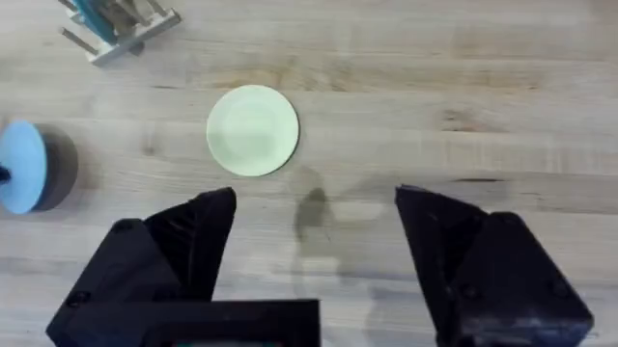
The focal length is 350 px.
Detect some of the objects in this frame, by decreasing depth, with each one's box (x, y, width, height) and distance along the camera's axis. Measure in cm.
1. blue plate: [0, 120, 47, 94]; 44.8 cm
2. light green plate: [207, 85, 92, 91]; 43.5 cm
3. blue plate: [73, 0, 44, 44]; 38.3 cm

